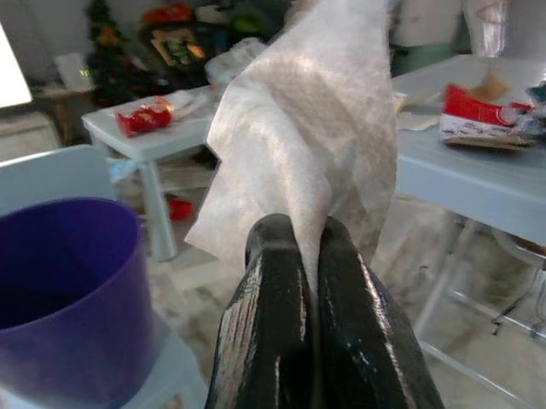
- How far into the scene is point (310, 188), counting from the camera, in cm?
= 8.2
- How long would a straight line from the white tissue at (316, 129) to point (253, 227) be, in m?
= 0.051
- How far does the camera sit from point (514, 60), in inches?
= 35.6
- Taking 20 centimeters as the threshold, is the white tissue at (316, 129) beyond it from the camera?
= No
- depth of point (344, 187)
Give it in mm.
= 114
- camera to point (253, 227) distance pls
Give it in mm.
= 80
